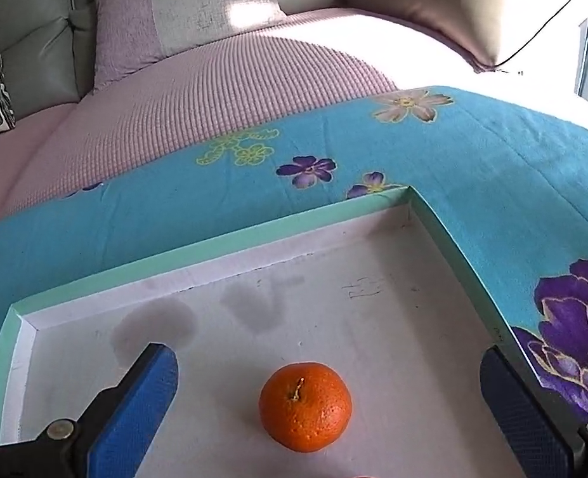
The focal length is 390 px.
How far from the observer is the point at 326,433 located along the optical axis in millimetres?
140

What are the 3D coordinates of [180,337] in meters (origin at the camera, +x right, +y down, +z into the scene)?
(-0.066, 0.056, 0.214)

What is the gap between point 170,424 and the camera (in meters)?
0.176

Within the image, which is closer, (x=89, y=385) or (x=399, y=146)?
(x=89, y=385)

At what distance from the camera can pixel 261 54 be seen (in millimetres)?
516

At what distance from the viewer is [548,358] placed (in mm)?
153

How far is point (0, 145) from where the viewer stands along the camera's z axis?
25.73 inches

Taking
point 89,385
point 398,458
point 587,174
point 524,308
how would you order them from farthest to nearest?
point 587,174, point 89,385, point 524,308, point 398,458

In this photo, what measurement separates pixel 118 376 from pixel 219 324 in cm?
7.0

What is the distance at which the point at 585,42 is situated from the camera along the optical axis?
40.4 cm

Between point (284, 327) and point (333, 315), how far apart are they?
0.088ft

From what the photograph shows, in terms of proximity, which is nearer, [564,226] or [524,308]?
[524,308]

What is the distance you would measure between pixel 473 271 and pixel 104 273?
21.3 cm

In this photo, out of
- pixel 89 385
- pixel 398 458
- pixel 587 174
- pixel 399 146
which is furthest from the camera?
pixel 399 146

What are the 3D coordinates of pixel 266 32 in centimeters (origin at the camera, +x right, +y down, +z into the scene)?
(-5.4, -35.9, 61.2)

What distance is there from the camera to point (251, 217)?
27.9 centimetres

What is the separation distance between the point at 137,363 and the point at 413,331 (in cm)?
13.6

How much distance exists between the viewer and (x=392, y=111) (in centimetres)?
34.9

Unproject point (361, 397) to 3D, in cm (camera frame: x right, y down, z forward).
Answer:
(3.0, 7.4, 16.8)

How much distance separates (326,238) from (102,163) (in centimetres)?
33.2

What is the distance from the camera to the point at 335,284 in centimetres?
21.9

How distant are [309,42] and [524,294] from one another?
47.3cm

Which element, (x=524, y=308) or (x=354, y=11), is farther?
(x=354, y=11)
